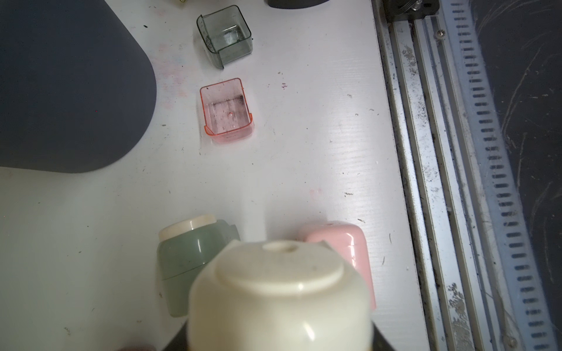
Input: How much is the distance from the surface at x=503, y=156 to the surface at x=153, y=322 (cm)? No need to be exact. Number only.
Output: 46
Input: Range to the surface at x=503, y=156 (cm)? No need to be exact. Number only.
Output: 24
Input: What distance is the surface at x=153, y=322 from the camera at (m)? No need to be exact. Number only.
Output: 0.22
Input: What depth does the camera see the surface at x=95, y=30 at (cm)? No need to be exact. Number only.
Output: 17
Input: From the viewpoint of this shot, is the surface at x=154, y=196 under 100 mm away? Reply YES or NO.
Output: NO
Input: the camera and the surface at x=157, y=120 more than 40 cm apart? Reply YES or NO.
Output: NO
